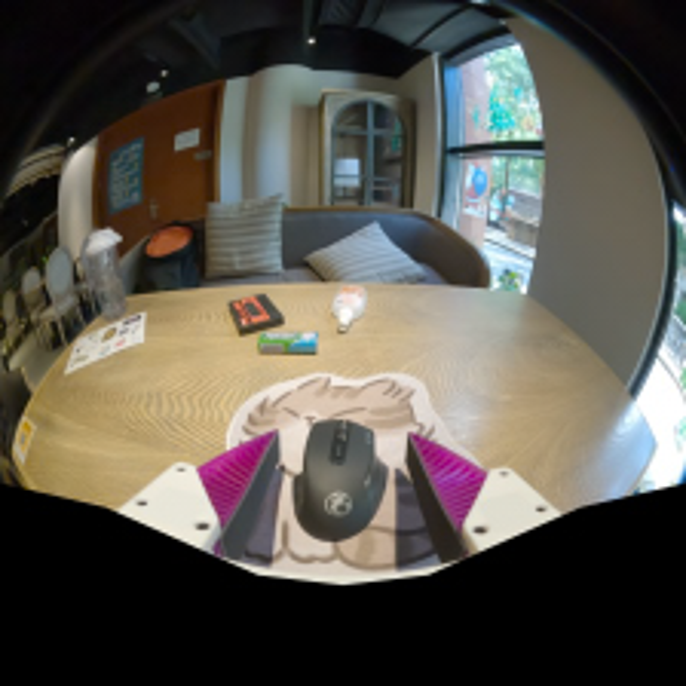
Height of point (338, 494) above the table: 3.5 cm
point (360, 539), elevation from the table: 0.0 cm
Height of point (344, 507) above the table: 3.0 cm
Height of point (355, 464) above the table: 3.6 cm
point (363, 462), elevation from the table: 3.5 cm
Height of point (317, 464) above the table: 3.6 cm
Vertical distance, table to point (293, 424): 0.0 cm
